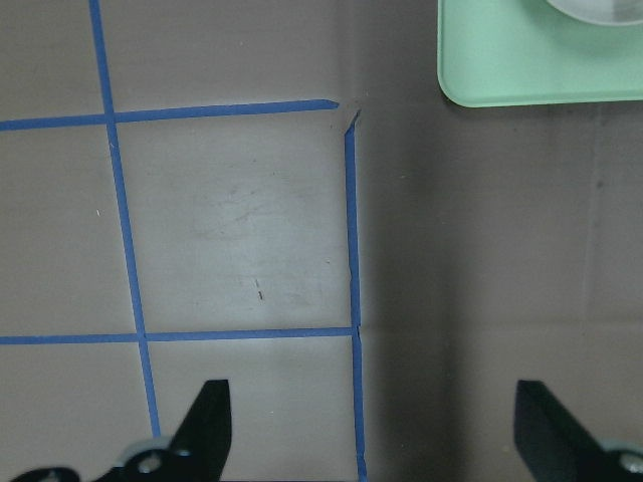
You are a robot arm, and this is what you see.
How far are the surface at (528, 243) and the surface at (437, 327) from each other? approximately 0.13m
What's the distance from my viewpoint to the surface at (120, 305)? approximately 0.51m
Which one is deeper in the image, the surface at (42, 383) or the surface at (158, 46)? the surface at (42, 383)
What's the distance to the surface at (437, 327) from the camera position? approximately 0.50m
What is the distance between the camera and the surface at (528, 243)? approximately 0.48m
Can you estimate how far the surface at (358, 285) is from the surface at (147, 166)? approximately 0.25m
